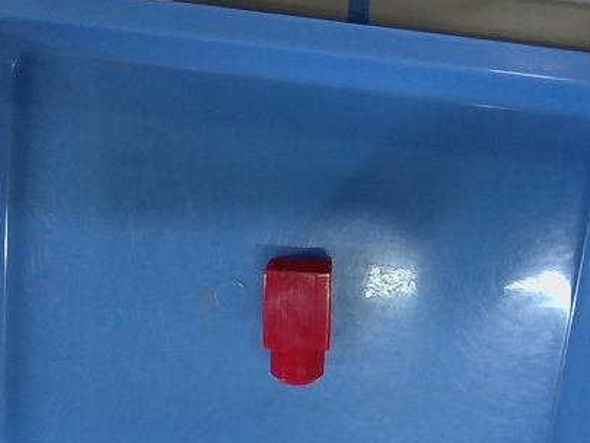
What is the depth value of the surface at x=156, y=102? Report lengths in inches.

13.0 inches

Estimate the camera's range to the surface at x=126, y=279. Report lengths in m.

0.344 meters

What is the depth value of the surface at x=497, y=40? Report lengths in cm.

31.6 centimeters

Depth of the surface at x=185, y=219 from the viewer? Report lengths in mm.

338 millimeters

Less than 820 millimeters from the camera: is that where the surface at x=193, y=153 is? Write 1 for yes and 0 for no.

1

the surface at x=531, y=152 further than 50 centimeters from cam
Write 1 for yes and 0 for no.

0

